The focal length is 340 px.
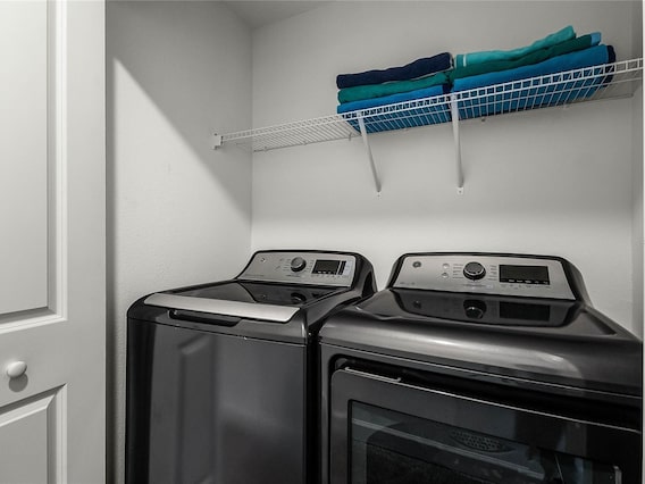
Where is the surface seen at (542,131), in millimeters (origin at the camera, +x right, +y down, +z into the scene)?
(826, -417, 1289)

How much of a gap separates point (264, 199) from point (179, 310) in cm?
90

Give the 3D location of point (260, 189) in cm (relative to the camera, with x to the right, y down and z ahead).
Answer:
(-34, -29, 186)

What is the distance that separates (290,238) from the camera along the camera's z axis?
5.80ft

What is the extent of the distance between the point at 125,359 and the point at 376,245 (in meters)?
1.10

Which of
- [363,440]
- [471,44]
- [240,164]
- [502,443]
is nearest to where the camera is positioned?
[502,443]

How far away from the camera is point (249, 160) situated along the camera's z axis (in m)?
1.86

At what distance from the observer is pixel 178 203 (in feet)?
4.65

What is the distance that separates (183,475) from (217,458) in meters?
0.17

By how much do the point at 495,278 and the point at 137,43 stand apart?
1.56 m

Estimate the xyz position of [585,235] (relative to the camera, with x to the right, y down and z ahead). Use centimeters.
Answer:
(94, -2, 123)

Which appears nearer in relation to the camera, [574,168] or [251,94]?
[574,168]

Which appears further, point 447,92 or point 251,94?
point 251,94

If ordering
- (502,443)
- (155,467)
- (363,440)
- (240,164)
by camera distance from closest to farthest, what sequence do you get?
(502,443) → (363,440) → (155,467) → (240,164)

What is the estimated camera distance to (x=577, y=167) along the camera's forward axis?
4.07 ft

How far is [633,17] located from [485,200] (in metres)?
0.73

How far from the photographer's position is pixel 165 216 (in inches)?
53.5

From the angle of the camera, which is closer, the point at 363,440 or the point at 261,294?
the point at 363,440

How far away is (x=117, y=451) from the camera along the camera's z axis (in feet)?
3.90

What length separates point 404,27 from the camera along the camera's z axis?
1.52 metres

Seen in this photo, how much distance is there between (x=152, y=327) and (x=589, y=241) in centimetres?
154

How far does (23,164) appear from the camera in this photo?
2.75ft

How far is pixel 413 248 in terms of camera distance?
4.93ft
